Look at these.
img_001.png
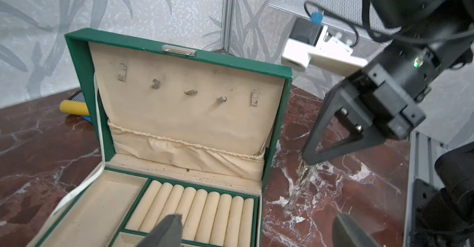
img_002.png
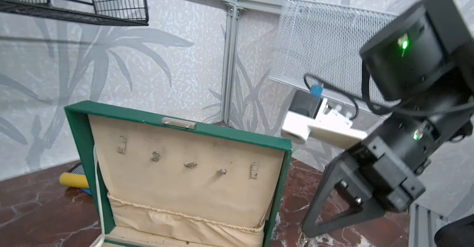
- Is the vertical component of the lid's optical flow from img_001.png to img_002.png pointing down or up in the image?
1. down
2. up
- 1.
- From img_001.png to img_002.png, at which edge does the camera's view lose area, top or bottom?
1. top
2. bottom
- 2.
